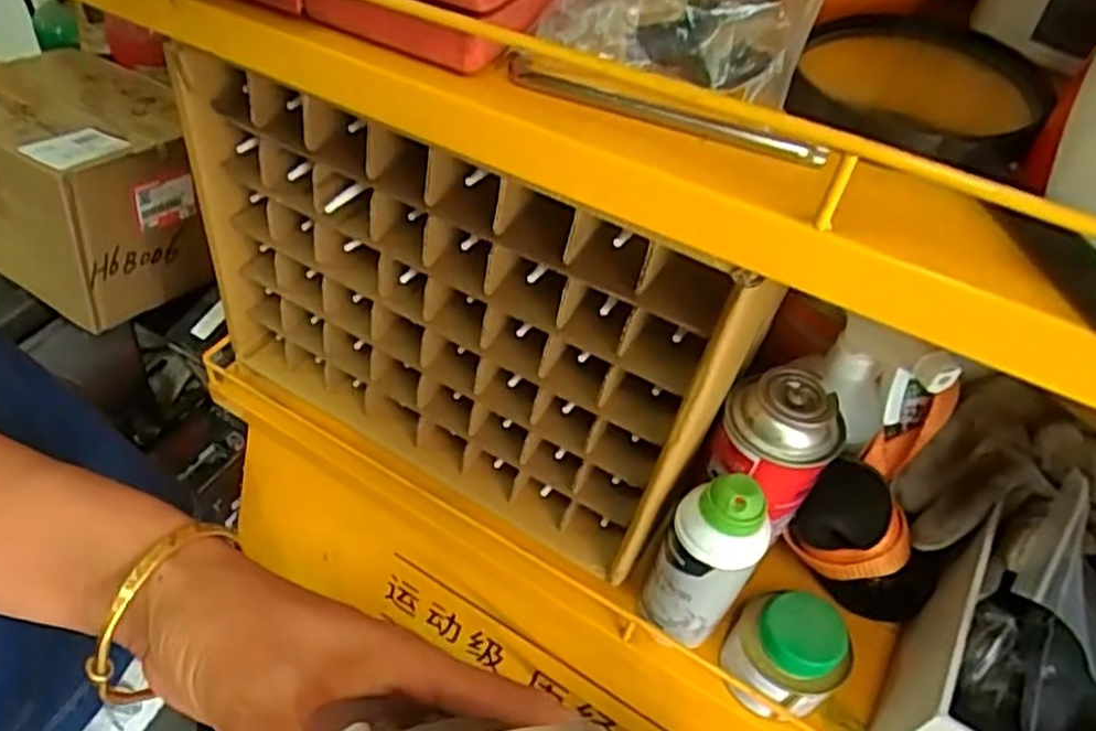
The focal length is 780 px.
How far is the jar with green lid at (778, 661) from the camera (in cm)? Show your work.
Edges: (719, 654), (853, 654)
Physical size ~ 8.4 cm
Size in the image = 853 - 719 = 134 px
Depth = focal length * physical size / size in the image = 780 * 8.4 / 134 = 48.9 cm
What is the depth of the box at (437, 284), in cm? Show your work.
Edges: (167, 65), (776, 312)
Physical size ~ 43.4 cm
Size in the image = sqrt((776 - 167)**2 + (312 - 65)**2) = 657 px
Depth = focal length * physical size / size in the image = 780 * 43.4 / 657 = 51.5 cm
